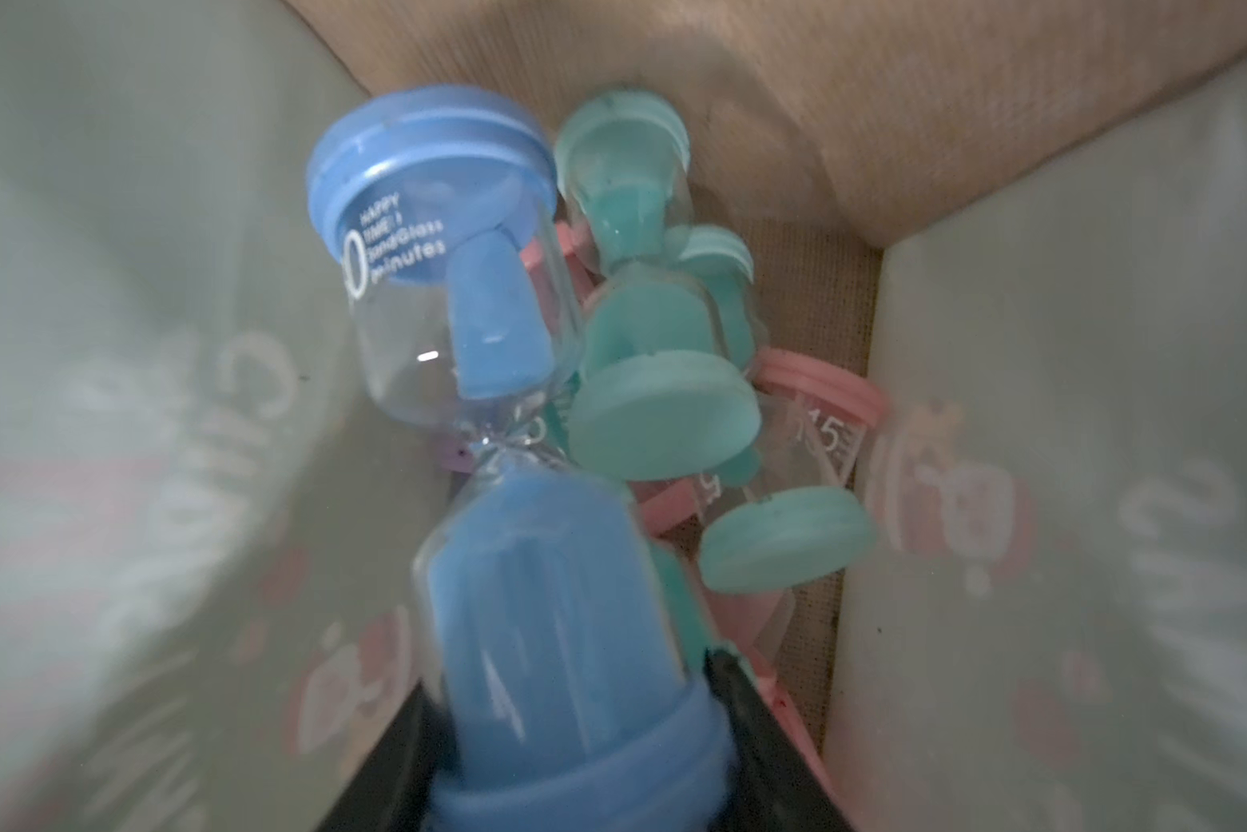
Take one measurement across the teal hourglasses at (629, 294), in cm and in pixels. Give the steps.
Actual size ~ 9.1 cm
Opposite edges: (581, 107), (676, 477)
Size in pixels = sqrt((676 - 581)**2 + (477 - 107)**2) = 382 px
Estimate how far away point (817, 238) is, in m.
0.198
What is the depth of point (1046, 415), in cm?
12.2
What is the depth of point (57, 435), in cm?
8.2
